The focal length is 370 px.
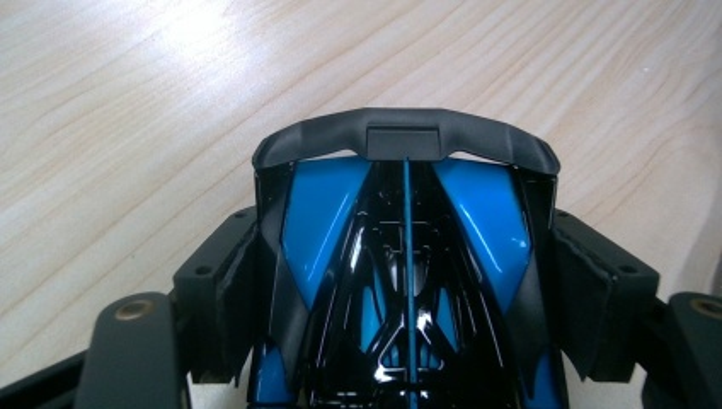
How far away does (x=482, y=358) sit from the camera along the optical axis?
6.8 centimetres

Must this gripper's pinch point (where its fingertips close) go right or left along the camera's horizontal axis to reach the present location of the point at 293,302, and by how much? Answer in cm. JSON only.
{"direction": "left", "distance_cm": 2.3}

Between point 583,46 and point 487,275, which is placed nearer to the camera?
point 487,275

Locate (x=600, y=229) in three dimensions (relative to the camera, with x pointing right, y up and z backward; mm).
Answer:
(74, -8, -112)

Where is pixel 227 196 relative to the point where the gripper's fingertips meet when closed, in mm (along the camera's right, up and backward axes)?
(-53, 9, -4)

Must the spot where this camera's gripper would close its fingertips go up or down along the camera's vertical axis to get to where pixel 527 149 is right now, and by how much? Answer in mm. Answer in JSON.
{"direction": "up", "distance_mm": 18}

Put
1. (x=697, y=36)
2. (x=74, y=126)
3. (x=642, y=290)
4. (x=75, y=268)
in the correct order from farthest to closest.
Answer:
(x=697, y=36) > (x=74, y=126) > (x=75, y=268) > (x=642, y=290)

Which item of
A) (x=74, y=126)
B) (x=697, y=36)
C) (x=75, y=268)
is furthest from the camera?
(x=697, y=36)

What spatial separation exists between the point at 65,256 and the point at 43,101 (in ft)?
0.211

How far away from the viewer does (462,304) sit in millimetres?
71

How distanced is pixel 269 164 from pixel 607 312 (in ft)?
0.225

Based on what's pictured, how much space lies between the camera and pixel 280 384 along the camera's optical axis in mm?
68

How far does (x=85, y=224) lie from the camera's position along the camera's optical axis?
11.2 centimetres

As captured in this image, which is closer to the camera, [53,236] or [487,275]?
[487,275]

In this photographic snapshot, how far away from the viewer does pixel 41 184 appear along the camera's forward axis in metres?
0.118

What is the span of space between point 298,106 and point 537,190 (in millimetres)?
87

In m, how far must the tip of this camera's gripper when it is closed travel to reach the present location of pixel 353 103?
0.050

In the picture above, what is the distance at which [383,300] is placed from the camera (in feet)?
0.231

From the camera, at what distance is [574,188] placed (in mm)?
119

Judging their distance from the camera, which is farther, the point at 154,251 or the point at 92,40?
the point at 92,40

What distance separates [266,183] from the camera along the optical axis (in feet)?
0.256

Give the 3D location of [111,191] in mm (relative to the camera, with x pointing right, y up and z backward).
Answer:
(-79, 4, -117)

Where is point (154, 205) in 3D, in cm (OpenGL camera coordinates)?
(-6.4, 0.0, -11.5)

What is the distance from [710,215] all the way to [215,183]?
0.157 m

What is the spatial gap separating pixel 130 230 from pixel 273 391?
0.074m

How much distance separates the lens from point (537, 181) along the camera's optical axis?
76 millimetres

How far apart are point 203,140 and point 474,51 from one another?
108 mm
